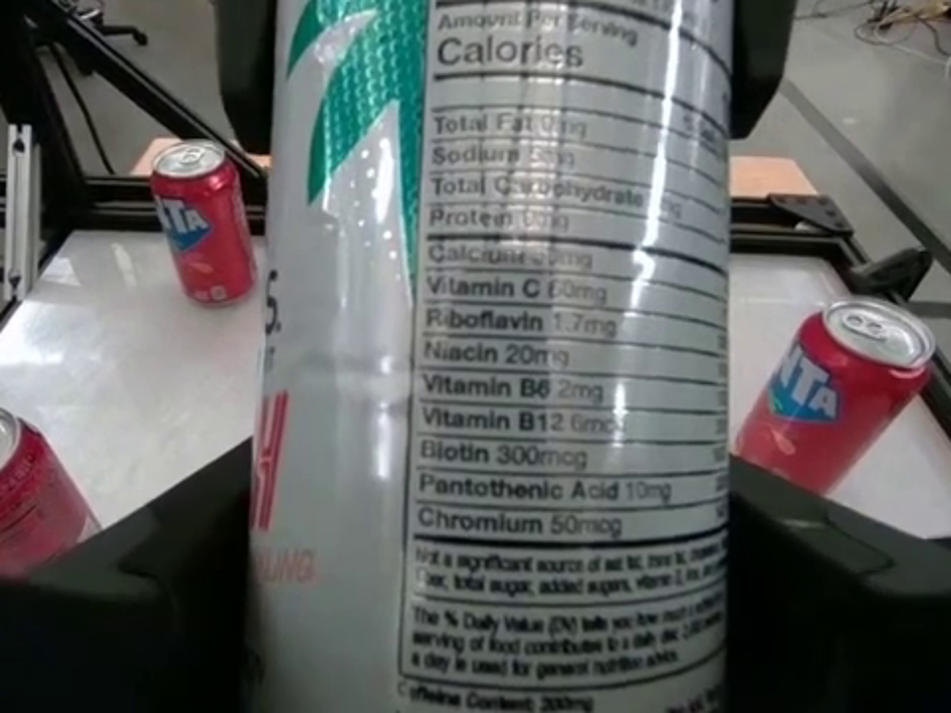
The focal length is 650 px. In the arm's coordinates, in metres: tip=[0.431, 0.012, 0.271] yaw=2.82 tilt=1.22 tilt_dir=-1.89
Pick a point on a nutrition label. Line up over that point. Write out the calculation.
Nutrition label: pixel (565, 397)
Spot straight below the gripper: (460, 465)
Gap right in the picture ≈ 0.007 m
Gap up in the picture ≈ -0.023 m, ignoring height (the point only appears above the landing spot because of the viewpoint)
Picture right, in the arm's axes = (cos(yaw), sin(yaw)) = (cos(2.82), sin(2.82)) = (-0.949, 0.316)
Picture up, in the arm's axes = (-sin(yaw), cos(yaw)) = (-0.316, -0.949)
Move = gap right * picture right + gap up * picture up = 0.007 * (-0.949, 0.316) + (-0.023) * (-0.316, -0.949) = (0.001, 0.024) m
New position = tip + move = (0.431, 0.012) + (0.001, 0.024) = (0.432, 0.036) m
Length of the move = sqrt(0.001^2 + 0.024^2) = 0.024 m
Lined up before moving (within 0.02 m)? 0.024 >= 0.02, so no
